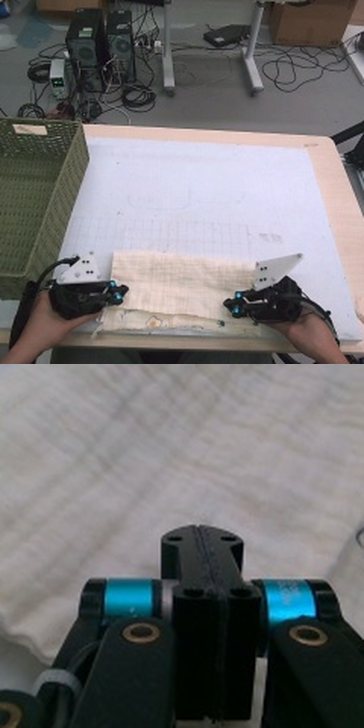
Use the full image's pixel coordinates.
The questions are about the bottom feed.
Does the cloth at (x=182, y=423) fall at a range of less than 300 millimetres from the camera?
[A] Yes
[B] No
A
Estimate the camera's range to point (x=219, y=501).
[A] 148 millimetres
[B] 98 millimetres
A
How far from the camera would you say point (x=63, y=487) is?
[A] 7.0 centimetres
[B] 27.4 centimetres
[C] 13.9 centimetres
C
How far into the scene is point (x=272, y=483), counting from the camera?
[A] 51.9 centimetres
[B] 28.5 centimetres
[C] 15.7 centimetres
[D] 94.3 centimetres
C
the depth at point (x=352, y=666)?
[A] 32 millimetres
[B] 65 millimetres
B
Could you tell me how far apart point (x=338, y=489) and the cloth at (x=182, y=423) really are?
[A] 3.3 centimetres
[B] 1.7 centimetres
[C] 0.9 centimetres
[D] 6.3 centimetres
D
